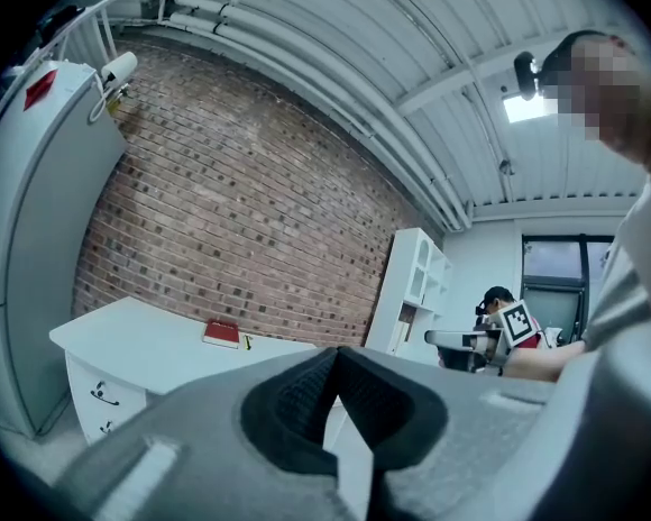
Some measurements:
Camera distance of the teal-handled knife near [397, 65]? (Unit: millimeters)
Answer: not in this picture
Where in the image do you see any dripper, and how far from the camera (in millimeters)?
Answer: dripper not visible
